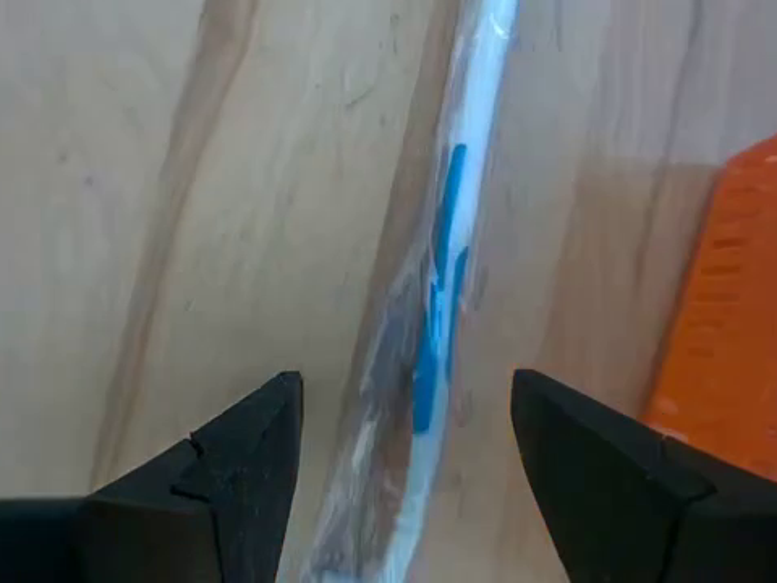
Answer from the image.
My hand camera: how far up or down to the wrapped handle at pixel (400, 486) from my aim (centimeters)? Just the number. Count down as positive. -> +2.6
